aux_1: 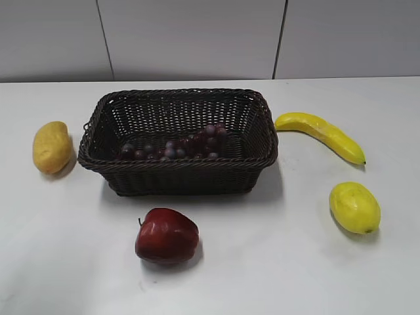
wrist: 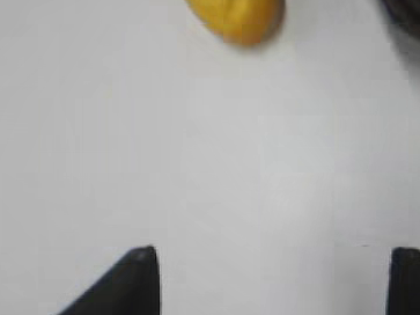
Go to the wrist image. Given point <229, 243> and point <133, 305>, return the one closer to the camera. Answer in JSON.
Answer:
{"answer": "point <133, 305>"}
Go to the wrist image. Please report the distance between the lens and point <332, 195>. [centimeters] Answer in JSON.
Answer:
{"answer_cm": 37.9}
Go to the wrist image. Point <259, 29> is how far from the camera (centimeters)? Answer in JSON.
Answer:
{"answer_cm": 37.3}
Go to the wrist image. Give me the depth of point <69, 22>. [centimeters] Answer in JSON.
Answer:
{"answer_cm": 44.0}
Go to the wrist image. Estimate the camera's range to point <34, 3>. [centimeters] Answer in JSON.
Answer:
{"answer_cm": 44.9}
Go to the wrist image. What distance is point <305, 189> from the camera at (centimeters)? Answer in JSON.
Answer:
{"answer_cm": 38.4}
